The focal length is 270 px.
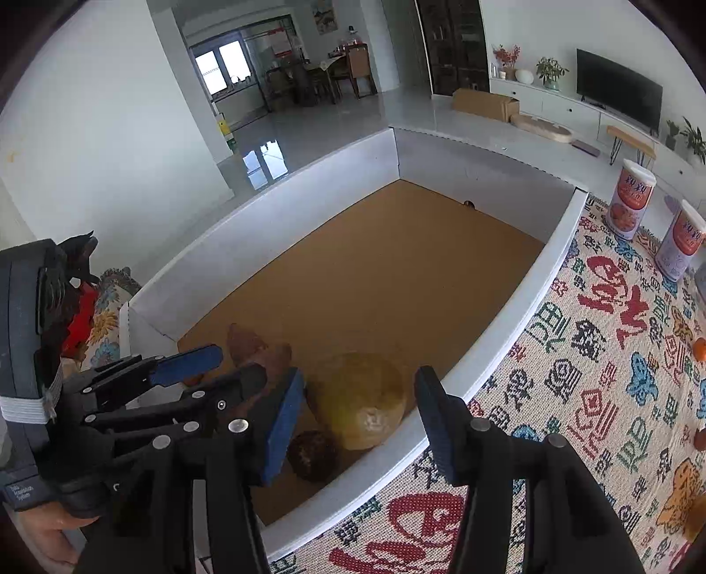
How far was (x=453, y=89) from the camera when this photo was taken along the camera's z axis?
2241 mm

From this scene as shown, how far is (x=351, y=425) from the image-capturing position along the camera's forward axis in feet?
0.34

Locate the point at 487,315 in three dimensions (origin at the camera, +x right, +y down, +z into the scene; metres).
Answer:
(0.130, 0.011, 0.248)

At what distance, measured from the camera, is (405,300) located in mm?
278

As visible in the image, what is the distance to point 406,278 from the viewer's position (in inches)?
11.57

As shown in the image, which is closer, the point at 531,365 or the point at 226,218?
the point at 531,365

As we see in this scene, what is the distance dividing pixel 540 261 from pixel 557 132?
2.54 m

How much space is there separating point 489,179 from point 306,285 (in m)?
0.27

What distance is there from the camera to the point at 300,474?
18.0cm

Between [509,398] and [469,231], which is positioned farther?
[469,231]

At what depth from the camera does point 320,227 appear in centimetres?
38.0

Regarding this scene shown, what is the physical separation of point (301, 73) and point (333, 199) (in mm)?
4354

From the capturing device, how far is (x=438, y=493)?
0.17 meters

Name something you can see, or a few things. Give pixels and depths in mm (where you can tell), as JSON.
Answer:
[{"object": "blurred yellow-brown round fruit", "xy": [358, 398]}, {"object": "patterned tablecloth", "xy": [596, 398]}, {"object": "dark fruit", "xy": [313, 455], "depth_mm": 182}, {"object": "box wall", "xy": [530, 274], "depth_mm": 158}]

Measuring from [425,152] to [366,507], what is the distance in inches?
17.32

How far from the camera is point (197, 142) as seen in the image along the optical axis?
1321 mm

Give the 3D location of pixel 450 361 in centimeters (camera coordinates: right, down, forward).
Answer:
(8.4, 5.2, 23.1)

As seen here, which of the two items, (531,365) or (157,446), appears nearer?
(157,446)
